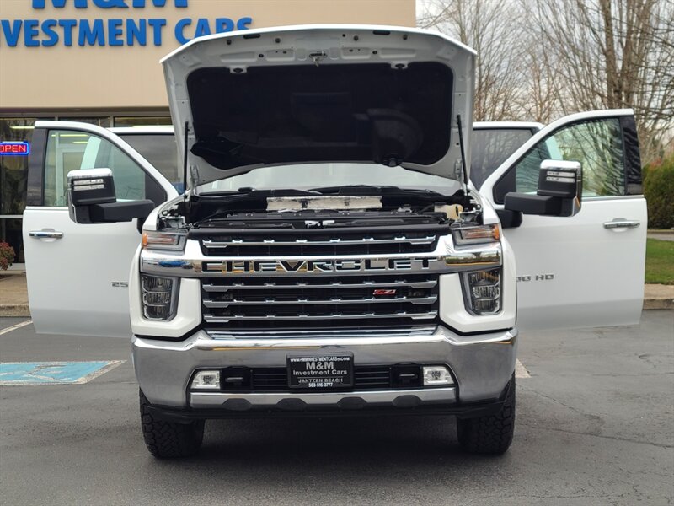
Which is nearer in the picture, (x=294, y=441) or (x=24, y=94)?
(x=294, y=441)

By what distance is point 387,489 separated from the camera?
171 inches

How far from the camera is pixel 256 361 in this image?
13.5 feet

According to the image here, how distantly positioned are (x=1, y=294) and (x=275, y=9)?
6.80 metres

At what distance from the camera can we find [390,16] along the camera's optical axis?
1470cm

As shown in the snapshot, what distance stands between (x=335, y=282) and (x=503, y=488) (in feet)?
4.59

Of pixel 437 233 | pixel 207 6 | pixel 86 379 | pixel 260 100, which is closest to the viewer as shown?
pixel 437 233

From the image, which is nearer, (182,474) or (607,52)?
(182,474)

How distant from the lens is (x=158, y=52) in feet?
49.2

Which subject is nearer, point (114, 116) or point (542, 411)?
point (542, 411)

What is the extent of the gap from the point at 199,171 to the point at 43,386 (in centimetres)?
284

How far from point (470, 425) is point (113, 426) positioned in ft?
8.23

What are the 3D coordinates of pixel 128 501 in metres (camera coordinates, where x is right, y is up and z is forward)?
(-1.07, -1.27, 4.26)

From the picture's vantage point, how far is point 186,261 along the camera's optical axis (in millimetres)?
4184

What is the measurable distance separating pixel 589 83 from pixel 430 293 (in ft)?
50.9

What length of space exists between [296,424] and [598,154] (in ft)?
9.28

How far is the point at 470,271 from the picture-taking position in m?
4.18

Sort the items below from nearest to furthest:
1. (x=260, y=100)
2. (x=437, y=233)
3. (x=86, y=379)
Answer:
(x=437, y=233) → (x=260, y=100) → (x=86, y=379)

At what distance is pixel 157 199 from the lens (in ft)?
19.4

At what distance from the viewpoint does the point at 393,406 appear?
418 cm

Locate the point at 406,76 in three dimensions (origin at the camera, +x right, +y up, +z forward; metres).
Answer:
(0.42, 1.06, 5.00)

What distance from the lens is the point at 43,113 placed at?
52.4ft

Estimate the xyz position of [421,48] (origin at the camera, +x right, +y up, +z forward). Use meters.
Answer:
(0.49, 1.17, 4.76)
